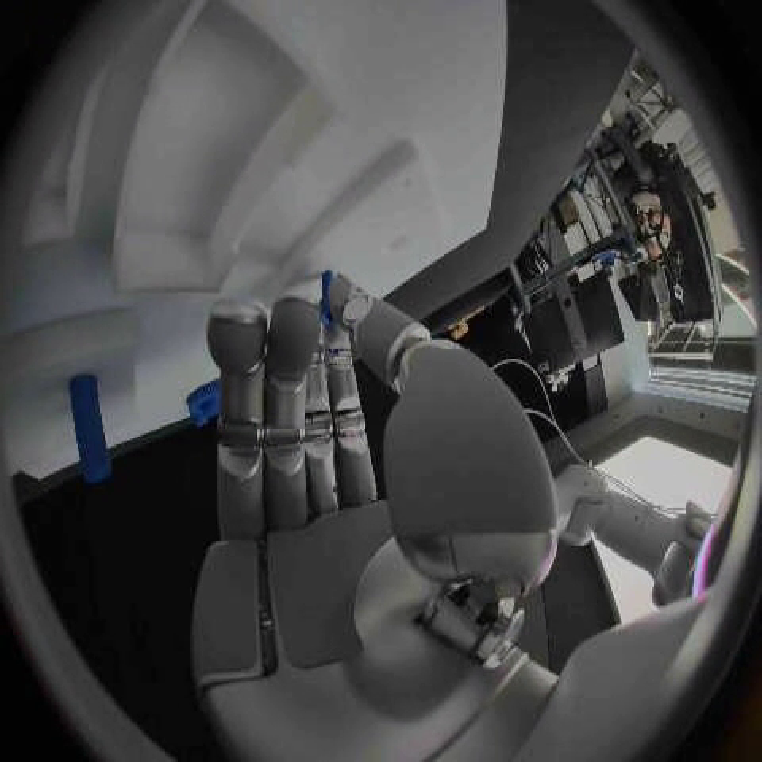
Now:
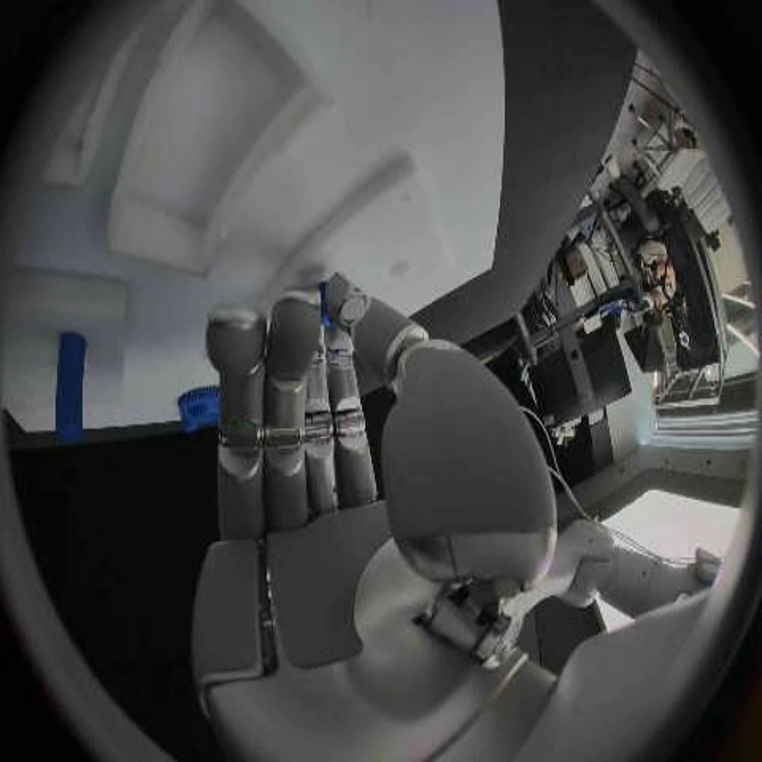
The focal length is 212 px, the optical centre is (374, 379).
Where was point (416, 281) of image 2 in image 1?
[414, 251]
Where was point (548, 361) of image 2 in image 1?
[542, 308]
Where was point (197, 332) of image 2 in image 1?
[204, 336]
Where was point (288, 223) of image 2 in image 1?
[291, 221]
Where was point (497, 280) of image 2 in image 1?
[492, 238]
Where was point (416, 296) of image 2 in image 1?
[414, 263]
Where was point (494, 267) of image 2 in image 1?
[489, 228]
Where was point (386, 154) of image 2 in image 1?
[388, 145]
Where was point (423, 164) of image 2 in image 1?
[423, 149]
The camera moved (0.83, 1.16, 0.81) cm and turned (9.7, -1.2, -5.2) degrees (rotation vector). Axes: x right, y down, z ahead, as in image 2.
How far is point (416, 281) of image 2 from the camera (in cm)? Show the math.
In image 1: (414, 251)
Lens distortion: too large to triangulate
Depth by eye ≈ 17.3 cm
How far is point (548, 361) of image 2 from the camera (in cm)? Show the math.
In image 1: (542, 308)
Lens distortion: too large to triangulate
Depth by eye ≈ 87.4 cm
